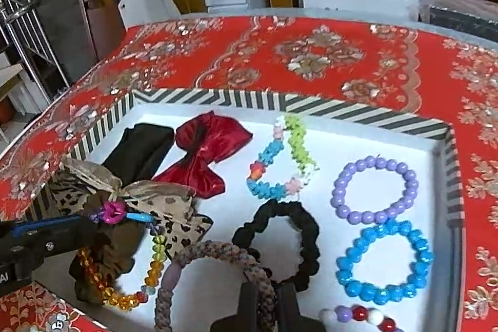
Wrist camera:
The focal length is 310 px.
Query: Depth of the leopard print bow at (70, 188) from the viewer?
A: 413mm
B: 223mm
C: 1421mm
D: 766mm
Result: B
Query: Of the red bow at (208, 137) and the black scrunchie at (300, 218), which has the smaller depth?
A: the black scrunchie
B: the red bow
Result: A
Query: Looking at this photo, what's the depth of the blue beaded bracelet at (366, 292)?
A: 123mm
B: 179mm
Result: B
